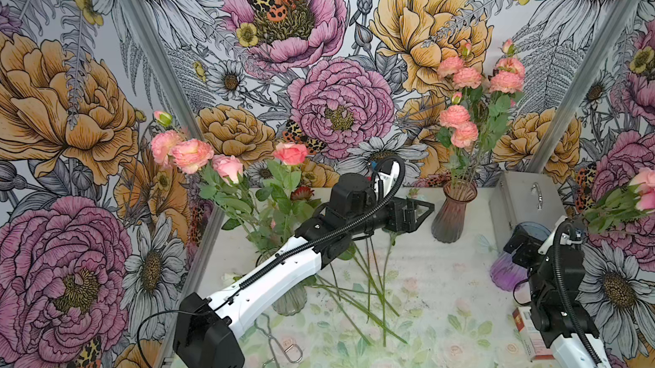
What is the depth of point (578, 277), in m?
0.547
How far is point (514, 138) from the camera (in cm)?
110.5
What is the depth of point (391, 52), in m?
0.888
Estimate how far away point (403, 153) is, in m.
1.154
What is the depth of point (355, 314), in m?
0.918
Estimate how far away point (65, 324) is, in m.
0.612
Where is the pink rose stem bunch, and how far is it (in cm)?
(220, 176), 66.5 cm
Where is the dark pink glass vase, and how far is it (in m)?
(445, 225), 1.026 m
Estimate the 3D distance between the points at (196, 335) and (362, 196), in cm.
34.2
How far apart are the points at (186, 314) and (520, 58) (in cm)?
100.7
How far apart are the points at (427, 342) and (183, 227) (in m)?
0.828
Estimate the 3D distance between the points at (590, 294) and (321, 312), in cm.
78.5
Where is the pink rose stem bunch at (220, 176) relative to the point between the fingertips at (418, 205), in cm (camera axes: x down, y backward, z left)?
-6.0, 4.9, 42.4
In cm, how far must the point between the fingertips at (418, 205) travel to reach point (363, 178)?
18.7
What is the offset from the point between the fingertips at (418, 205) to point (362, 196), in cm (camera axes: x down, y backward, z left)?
-1.1, 14.5, 12.6
